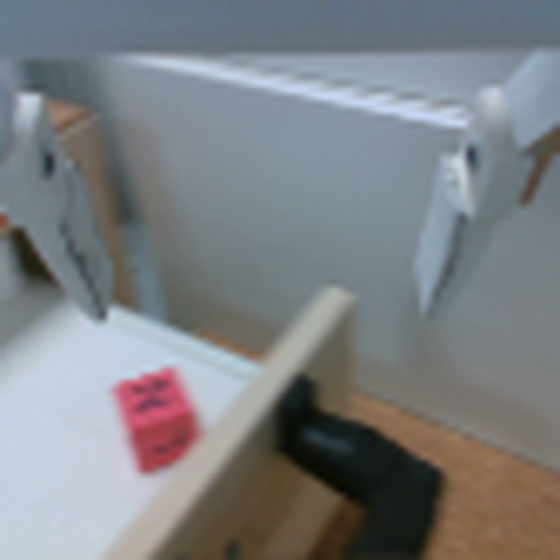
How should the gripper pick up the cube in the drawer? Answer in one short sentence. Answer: Lower the open fingers around two opposite sides of the cube, close them gently and lift it straight up clear of the drawer's edge.
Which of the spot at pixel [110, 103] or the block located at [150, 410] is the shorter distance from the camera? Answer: block located at [150, 410]
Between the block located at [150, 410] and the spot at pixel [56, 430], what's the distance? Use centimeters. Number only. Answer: 6.8
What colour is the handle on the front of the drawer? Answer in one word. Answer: Black
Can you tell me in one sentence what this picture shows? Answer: A robot gripper's two light-coloured fingers are held over an open wooden drawer with a small cube inside it.
